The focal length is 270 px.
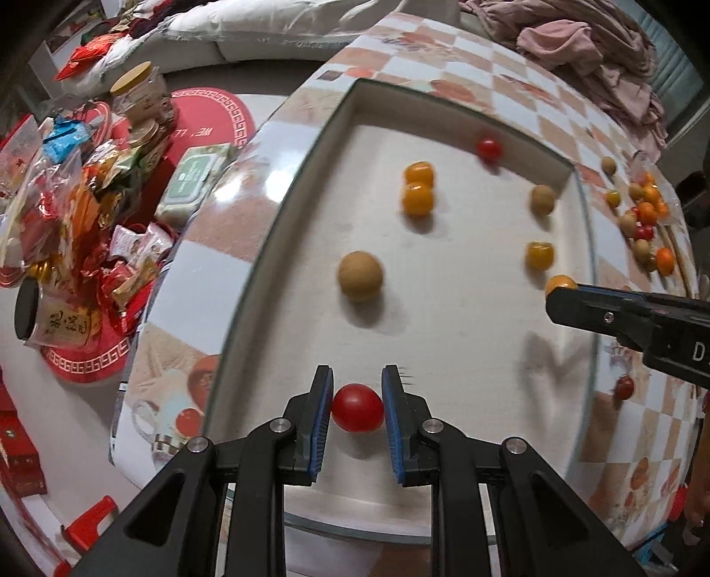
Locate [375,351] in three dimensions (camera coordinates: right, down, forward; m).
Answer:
(0.010, 0.026, 0.147)

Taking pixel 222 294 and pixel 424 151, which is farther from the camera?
pixel 424 151

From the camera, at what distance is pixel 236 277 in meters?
0.158

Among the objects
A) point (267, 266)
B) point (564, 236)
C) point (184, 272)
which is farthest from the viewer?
point (564, 236)

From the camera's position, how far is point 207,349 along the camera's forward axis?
5.72 inches

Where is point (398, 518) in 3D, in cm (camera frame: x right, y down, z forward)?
(2.3, 11.9, 11.6)

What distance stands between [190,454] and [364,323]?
0.109m

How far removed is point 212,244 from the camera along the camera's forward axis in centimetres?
16.2

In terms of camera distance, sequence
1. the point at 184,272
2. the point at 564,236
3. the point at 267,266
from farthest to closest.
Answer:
1. the point at 564,236
2. the point at 184,272
3. the point at 267,266

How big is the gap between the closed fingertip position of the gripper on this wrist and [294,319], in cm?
4.7

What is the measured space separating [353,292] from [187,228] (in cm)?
13.4

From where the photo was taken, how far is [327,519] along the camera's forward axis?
0.102m

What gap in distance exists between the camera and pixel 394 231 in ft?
0.546

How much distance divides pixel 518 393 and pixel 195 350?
204mm

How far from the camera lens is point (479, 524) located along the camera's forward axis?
4.0 centimetres

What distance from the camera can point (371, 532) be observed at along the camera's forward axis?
9.7 centimetres

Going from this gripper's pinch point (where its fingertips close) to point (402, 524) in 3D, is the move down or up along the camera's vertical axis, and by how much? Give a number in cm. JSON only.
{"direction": "down", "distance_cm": 8.3}

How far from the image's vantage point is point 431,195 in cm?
15.8

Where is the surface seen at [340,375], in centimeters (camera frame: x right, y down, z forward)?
(-0.9, 3.9, 14.3)

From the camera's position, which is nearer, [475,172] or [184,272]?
[184,272]

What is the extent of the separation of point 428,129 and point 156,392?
0.942 feet

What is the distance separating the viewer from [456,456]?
2.55 inches

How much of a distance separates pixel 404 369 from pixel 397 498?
7.8cm

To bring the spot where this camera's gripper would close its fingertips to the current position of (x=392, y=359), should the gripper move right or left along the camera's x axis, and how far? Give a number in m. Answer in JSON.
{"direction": "right", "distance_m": 0.019}

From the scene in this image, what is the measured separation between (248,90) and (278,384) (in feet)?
4.512

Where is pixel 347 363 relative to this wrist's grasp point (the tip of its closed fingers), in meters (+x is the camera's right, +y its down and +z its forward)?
(-0.005, -0.002, 0.014)

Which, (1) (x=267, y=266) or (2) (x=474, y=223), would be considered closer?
(1) (x=267, y=266)
